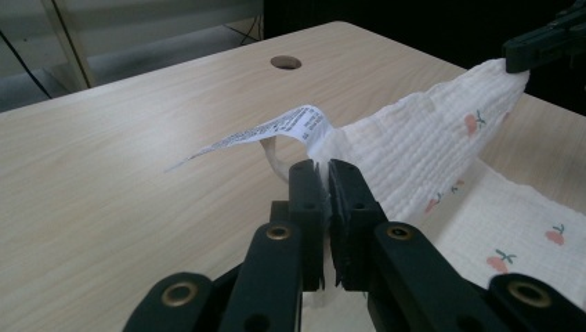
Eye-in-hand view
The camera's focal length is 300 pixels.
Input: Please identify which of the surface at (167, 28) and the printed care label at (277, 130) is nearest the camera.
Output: the printed care label at (277, 130)
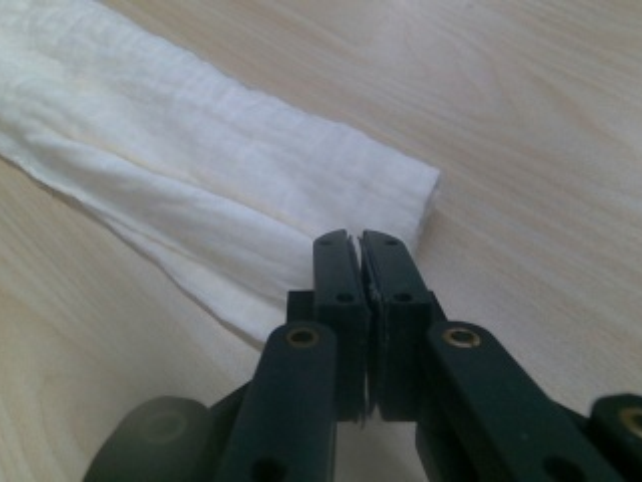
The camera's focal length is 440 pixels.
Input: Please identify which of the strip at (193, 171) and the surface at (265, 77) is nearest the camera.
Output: the strip at (193, 171)
